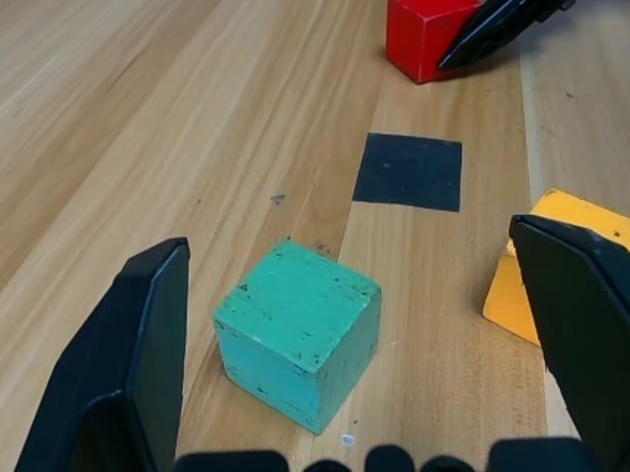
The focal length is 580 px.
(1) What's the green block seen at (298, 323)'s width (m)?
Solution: 0.053 m or so.
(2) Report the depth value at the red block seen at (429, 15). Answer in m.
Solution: Roughly 0.317 m.
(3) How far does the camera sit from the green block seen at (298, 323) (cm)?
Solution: I'd estimate 17.7 cm.
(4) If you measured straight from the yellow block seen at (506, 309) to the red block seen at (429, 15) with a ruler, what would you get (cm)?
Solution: About 18.2 cm, straight-line.
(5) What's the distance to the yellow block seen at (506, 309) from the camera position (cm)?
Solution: Looks like 20.9 cm.
